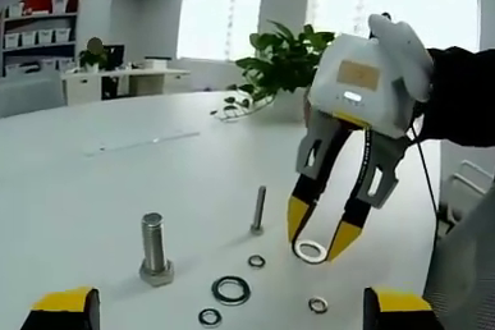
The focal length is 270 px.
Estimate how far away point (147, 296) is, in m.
0.215
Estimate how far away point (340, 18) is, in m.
2.254
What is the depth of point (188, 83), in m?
3.699
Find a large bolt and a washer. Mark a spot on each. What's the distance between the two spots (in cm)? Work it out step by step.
Large bolt: at (155, 267), depth ≈ 22.5 cm
Washer: at (224, 280), depth ≈ 24.2 cm
Offset in the image plane ≈ 6.4 cm
Depth offset = 24.2 − 22.5 = 1.7 cm
Distance = √(offset in the image plane² + depth offset²) = √(6.4² + 1.7²) = 6.6 cm
